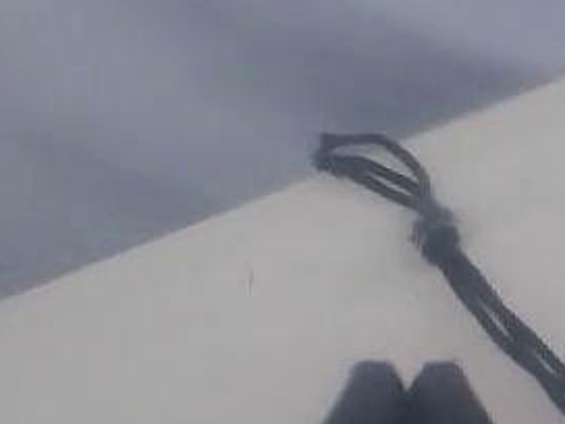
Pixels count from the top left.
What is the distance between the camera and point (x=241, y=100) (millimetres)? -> 1045 millimetres
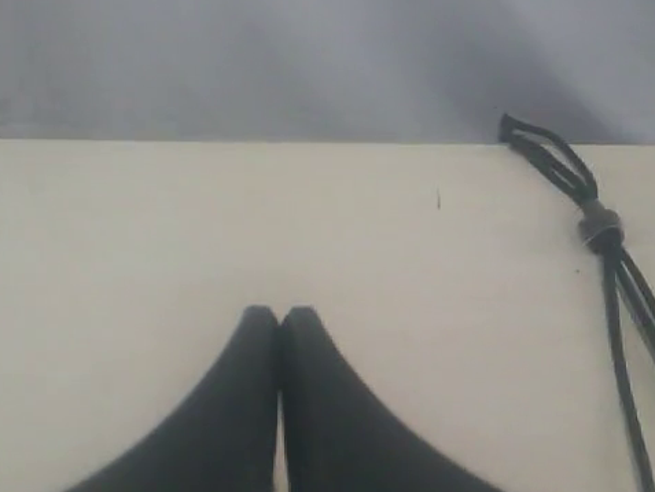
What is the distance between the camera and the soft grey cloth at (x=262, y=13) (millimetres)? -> 835 millimetres
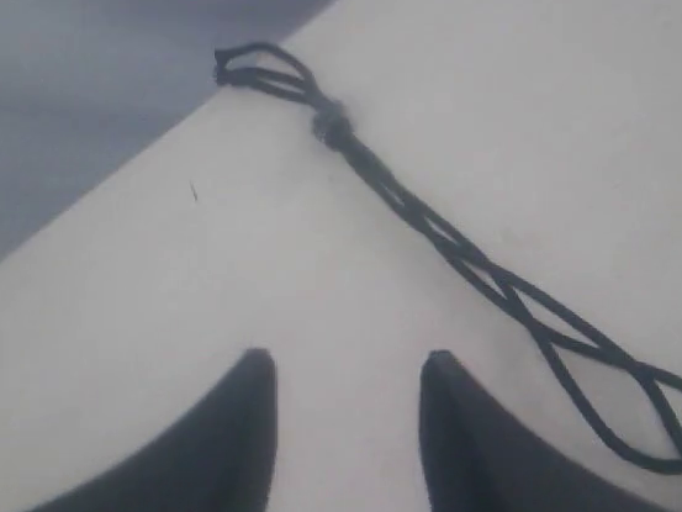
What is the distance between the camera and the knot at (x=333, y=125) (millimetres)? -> 464 millimetres
